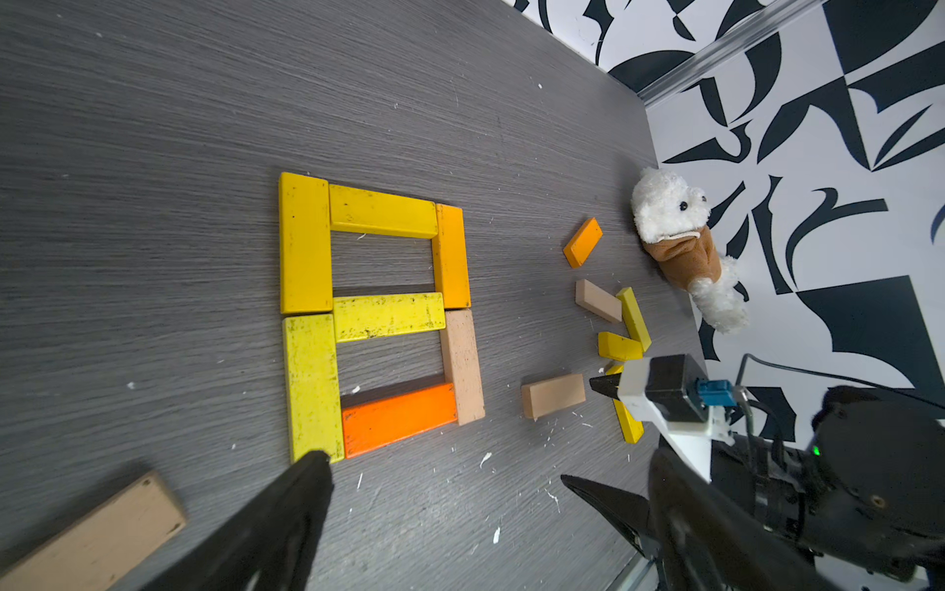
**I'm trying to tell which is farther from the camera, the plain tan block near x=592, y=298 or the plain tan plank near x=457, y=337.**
The plain tan block.

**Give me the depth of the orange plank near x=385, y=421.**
About 23.5 centimetres.

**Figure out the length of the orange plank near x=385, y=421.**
About 8.7 centimetres.

